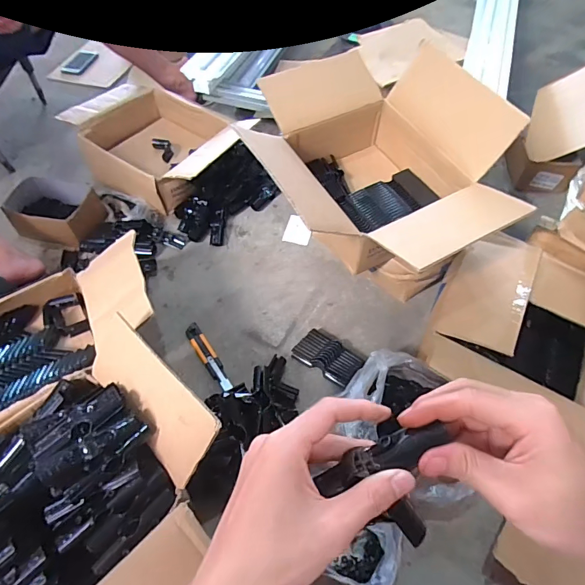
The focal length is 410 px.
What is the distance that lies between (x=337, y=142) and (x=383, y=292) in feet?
1.223

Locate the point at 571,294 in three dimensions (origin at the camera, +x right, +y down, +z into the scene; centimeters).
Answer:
(55.1, 0.5, 81.1)

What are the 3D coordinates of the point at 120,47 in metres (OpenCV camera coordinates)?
(-0.537, -0.765, 1.282)

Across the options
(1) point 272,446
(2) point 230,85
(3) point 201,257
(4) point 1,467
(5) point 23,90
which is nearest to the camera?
(1) point 272,446

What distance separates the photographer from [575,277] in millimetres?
818

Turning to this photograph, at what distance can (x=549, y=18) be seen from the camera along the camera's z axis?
5.699ft

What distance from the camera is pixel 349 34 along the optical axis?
4.742 feet

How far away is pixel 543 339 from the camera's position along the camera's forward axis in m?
0.798

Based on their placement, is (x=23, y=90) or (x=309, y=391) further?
(x=23, y=90)

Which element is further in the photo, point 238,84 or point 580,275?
point 238,84

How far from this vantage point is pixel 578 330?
79.1cm

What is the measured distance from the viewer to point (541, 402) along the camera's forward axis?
257 mm

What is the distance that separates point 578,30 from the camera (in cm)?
163.8

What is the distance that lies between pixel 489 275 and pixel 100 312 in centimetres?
74.7

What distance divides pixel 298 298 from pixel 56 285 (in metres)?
0.523

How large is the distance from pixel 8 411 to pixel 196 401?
0.350 meters

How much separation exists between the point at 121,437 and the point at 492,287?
2.303 feet

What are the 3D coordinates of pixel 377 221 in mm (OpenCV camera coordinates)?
(183, -153, 880)

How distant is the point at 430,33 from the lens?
1.334 m

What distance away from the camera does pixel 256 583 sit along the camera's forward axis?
0.232m

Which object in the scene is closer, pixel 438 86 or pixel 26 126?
pixel 438 86

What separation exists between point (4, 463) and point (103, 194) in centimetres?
75.6

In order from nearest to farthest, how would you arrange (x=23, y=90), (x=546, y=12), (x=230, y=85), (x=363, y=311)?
(x=363, y=311)
(x=230, y=85)
(x=23, y=90)
(x=546, y=12)
